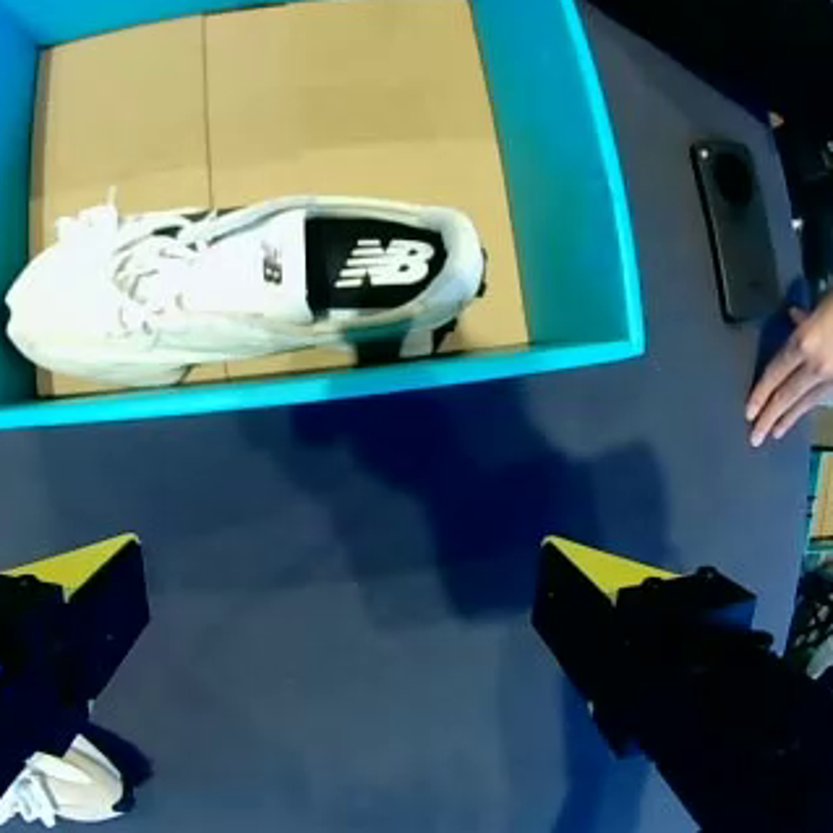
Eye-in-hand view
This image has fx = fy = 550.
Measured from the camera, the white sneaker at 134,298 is 10.8 inches away.
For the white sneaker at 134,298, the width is 3.0 inches.
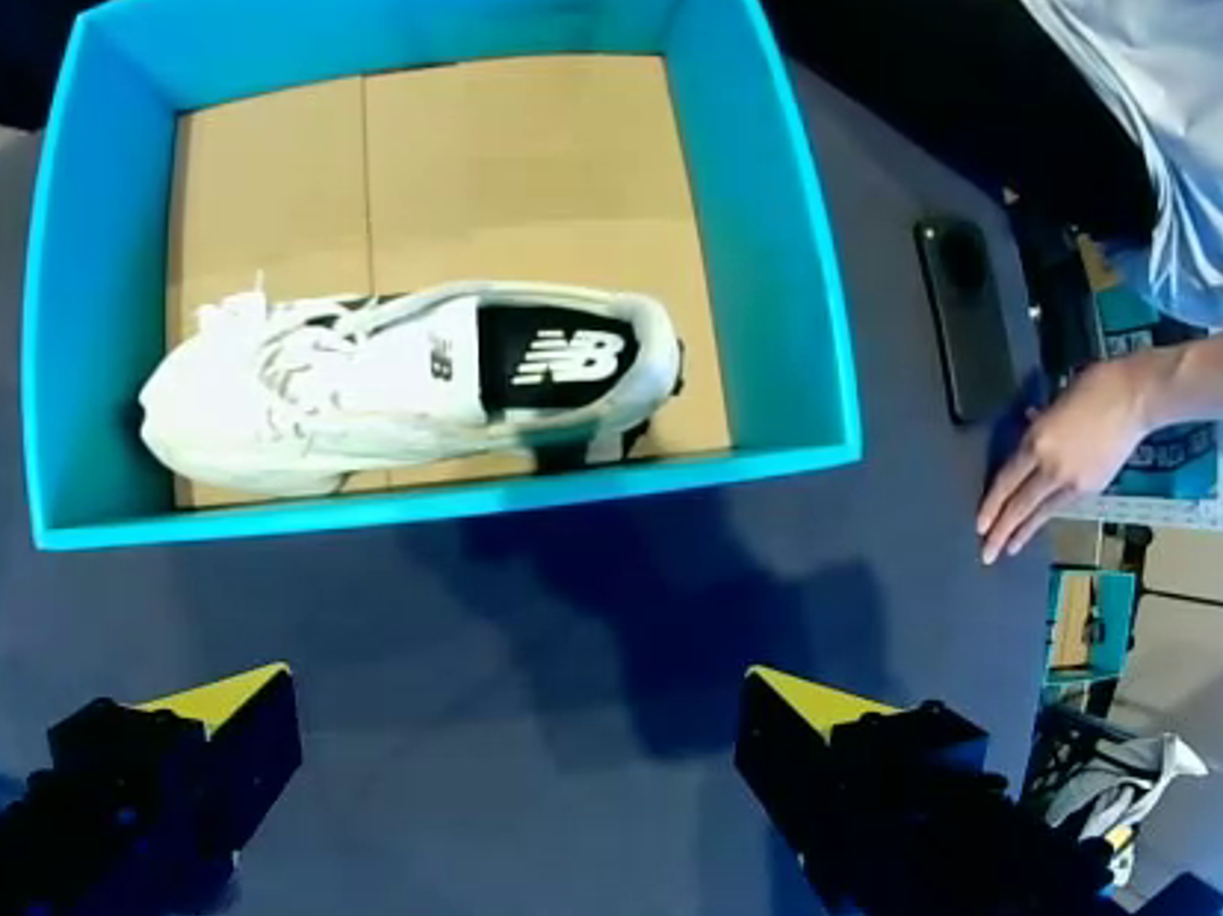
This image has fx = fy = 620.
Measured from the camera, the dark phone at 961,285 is 15.0 inches away.
